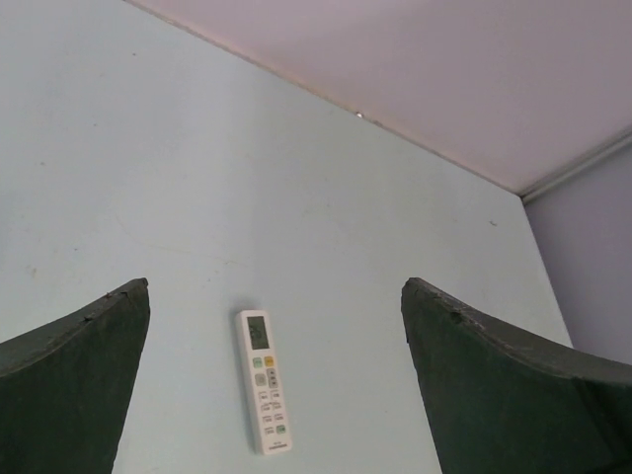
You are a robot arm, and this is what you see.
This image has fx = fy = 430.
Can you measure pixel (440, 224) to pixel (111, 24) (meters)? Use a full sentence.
A string stretched from pixel (440, 224) to pixel (111, 24) would measure 0.642 meters.
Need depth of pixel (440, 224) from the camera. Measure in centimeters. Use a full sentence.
In camera coordinates, pixel (440, 224) has a depth of 81.6 centimeters.
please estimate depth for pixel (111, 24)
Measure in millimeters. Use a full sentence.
Looking through the camera, pixel (111, 24) is about 587 millimeters away.
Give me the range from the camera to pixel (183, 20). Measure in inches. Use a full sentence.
Seen from the camera, pixel (183, 20) lies at a depth of 26.4 inches.
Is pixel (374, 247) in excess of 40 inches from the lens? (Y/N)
N
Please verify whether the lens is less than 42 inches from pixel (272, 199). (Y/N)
Y
